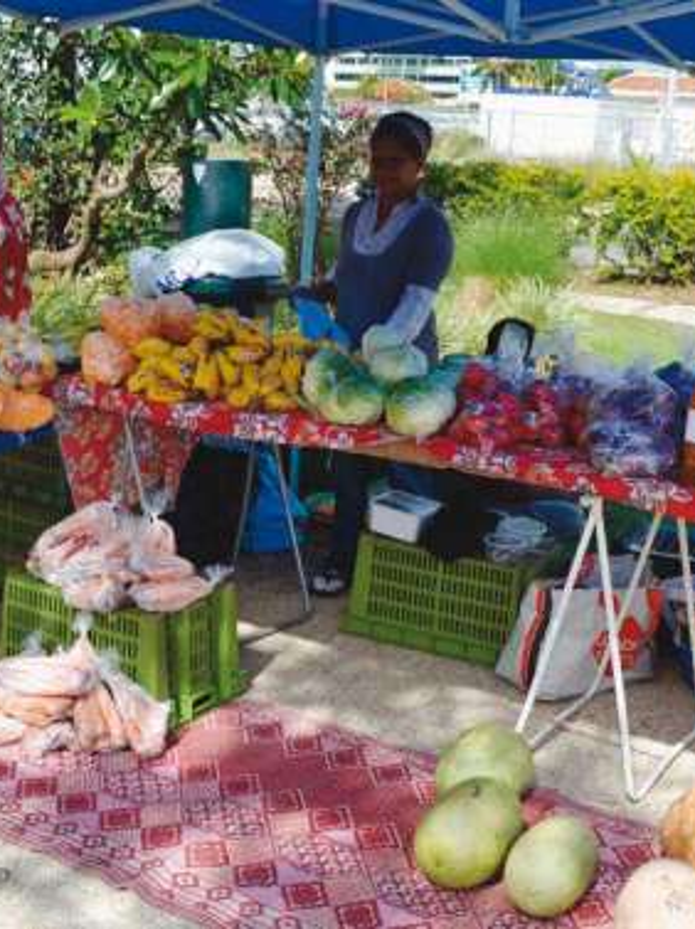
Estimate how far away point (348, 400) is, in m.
3.887
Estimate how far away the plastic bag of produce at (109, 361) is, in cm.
426.6
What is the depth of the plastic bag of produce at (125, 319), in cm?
435.2
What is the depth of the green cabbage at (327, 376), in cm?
398.0
